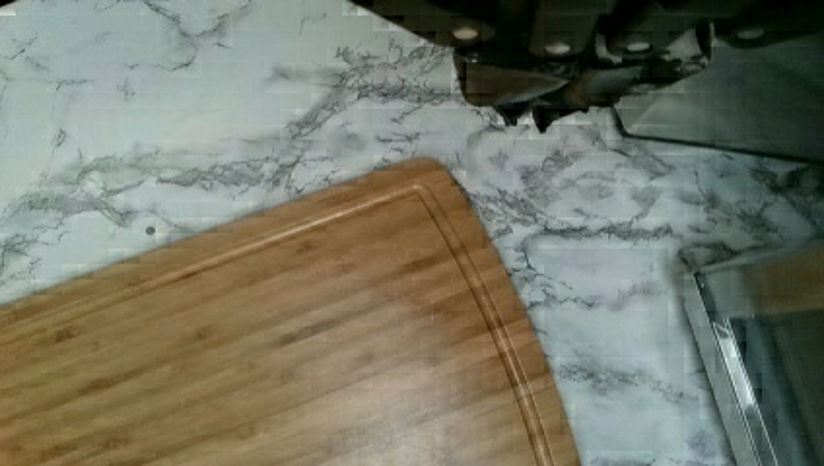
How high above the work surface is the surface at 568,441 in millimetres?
18
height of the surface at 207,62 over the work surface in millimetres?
0
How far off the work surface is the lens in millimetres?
402
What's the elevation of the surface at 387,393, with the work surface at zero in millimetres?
17
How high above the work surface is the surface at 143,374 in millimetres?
17
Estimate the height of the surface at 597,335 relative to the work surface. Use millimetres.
0
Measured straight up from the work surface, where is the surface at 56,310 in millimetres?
17
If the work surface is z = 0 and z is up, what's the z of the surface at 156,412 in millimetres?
17
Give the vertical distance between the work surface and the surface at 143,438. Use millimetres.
17
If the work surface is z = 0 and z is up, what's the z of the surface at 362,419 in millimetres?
17
